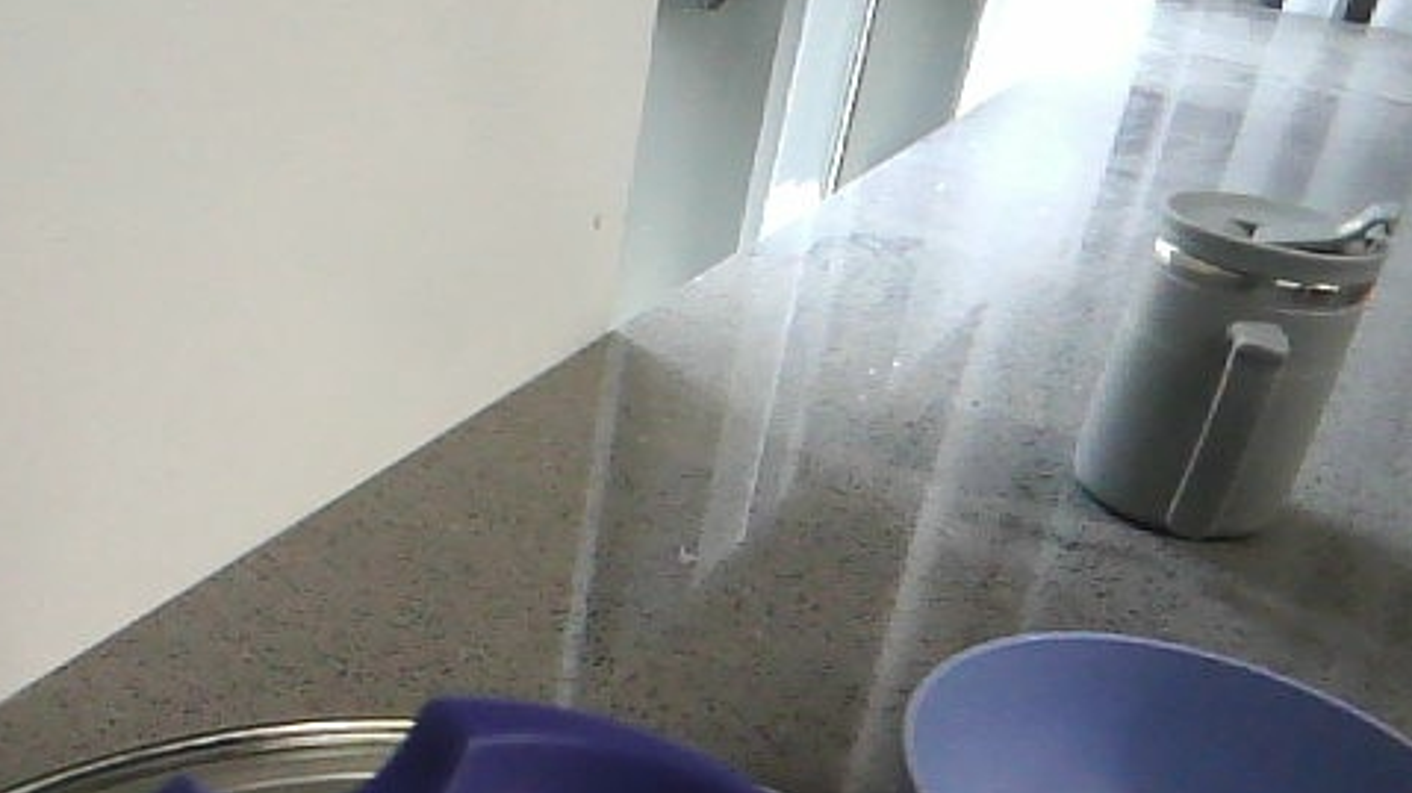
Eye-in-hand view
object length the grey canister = 13.9 centimeters
